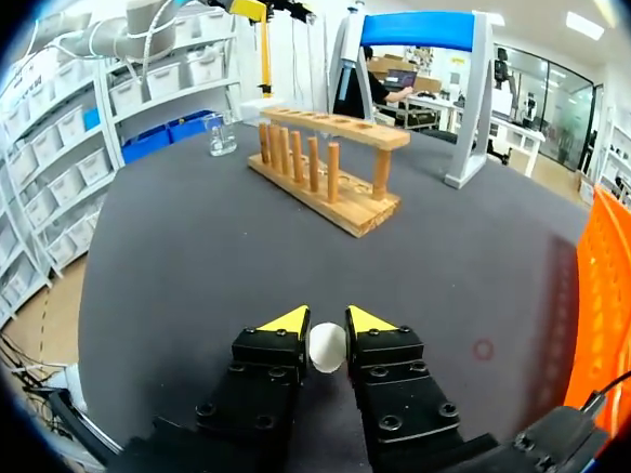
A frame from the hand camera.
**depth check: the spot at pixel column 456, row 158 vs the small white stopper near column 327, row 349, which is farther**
spot at pixel column 456, row 158

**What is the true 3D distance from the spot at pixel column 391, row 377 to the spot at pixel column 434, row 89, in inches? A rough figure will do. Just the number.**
155

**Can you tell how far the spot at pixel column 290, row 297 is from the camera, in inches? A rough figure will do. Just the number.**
6

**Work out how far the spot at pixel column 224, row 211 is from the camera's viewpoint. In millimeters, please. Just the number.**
255

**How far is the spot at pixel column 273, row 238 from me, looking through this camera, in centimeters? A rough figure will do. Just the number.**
21

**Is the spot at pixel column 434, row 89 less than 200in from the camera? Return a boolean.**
True

